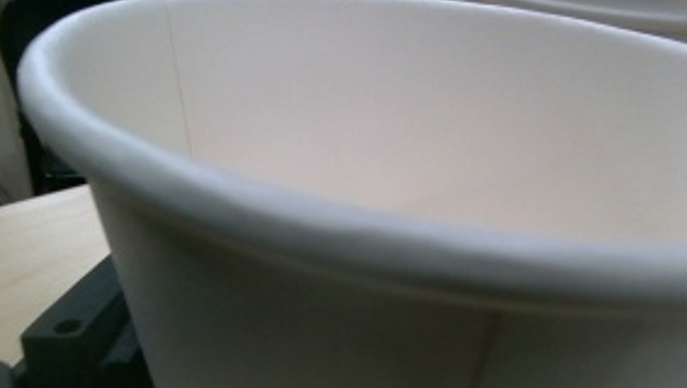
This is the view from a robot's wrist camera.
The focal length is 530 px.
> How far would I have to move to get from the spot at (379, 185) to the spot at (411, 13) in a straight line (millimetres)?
35 millimetres.
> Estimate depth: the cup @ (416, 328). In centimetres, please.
3.6 centimetres.
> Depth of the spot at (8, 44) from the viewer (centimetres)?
90.0 centimetres.
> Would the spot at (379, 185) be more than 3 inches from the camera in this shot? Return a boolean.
True
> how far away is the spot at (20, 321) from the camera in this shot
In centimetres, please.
32.6 centimetres.
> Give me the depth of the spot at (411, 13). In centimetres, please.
9.8 centimetres.
